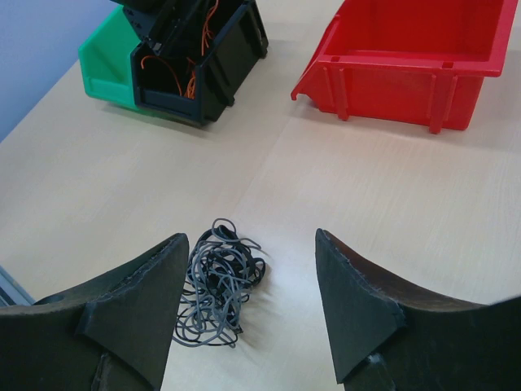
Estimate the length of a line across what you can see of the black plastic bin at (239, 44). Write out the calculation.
Actual span: about 19.5 cm
Edges: (135, 103), (266, 37)
Apparent span = sqrt((266 - 135)^2 + (103 - 37)^2) = 147 px
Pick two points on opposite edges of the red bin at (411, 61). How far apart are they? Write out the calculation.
Actual span: about 15.2 cm
Edges: (307, 66), (502, 66)
Apparent span = 502 - 307 = 195 px
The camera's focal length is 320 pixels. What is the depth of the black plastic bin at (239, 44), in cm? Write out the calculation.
Depth = focal length * actual span / apparent span = 320 * 19.5 / 147 = 42.4 cm
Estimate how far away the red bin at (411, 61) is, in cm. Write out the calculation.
Depth = focal length * actual span / apparent span = 320 * 15.2 / 195 = 24.9 cm
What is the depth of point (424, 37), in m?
0.334
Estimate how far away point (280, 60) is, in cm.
42.6
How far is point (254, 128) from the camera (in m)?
0.381
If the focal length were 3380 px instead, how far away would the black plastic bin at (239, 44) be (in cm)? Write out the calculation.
Depth = focal length * actual span / apparent span = 3380 * 19.5 / 147 = 448.4 cm
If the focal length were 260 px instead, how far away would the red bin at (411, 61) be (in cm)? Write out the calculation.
Depth = focal length * actual span / apparent span = 260 * 15.2 / 195 = 20.3 cm
